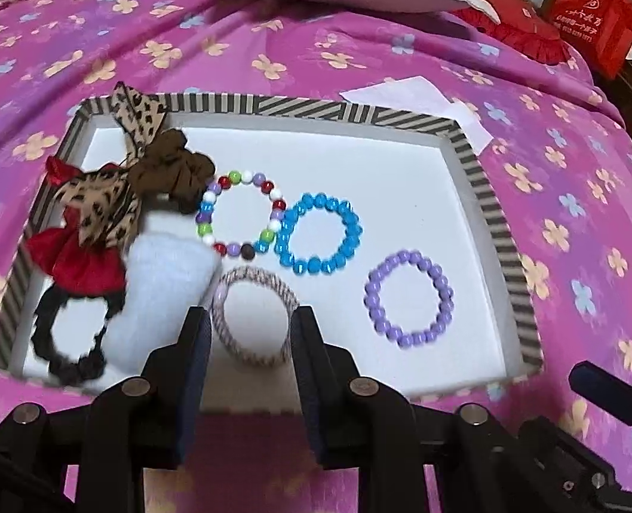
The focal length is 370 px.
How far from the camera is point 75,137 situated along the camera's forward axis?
230 mm

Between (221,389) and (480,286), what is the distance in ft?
0.653

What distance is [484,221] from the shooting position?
0.900ft

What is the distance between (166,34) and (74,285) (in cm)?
35.0

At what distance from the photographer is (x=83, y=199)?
0.165m

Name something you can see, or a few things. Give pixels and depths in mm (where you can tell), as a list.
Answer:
- red cushion (521, 20): 518 mm
- woven pink band (231, 346)
- black scrunchie (43, 337): 170 mm
- multicolour bead bracelet (206, 205)

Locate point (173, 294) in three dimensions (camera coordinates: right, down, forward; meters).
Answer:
(-0.070, 0.020, 0.173)

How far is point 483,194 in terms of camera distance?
27.6cm

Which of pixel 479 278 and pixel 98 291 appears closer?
pixel 98 291

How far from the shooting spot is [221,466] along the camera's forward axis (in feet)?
0.571

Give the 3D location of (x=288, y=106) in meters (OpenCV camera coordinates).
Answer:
(-0.020, -0.121, 0.278)

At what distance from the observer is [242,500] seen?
0.548 ft

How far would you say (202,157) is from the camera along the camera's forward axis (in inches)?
9.61

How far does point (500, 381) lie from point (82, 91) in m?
0.449

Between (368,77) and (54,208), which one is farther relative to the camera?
(368,77)

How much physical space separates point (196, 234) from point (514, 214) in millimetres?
287

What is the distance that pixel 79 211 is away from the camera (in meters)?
0.170

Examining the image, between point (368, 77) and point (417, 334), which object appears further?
point (368, 77)
